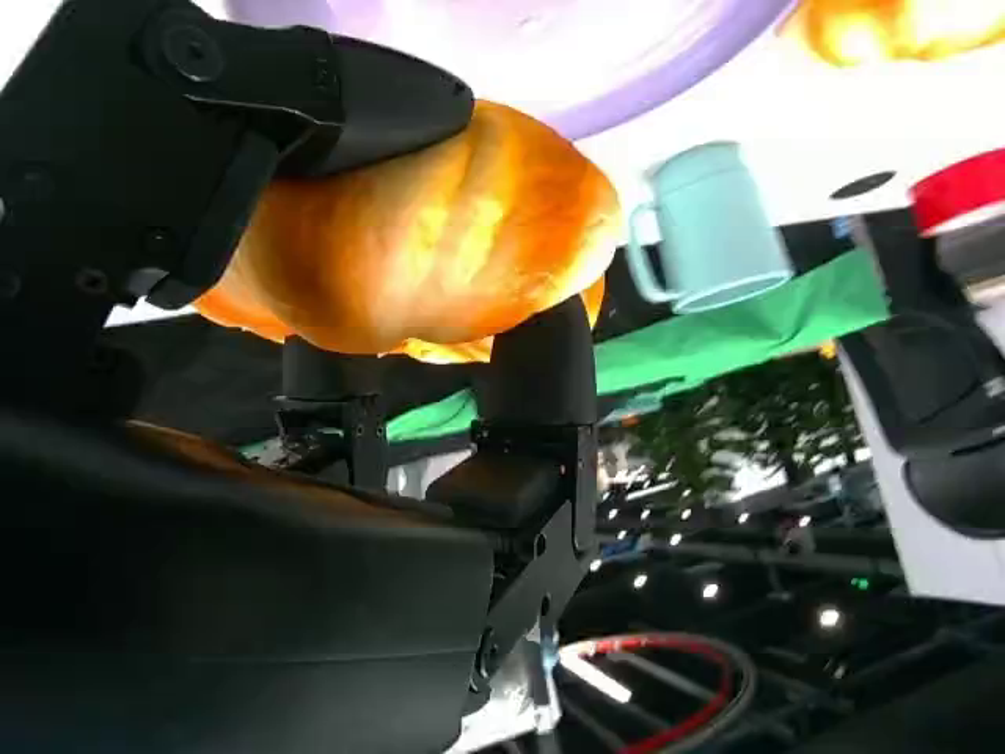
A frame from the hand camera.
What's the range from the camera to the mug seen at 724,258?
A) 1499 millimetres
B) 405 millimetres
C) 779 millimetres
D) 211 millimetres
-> B
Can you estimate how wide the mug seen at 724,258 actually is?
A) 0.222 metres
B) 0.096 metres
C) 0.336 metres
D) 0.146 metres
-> B
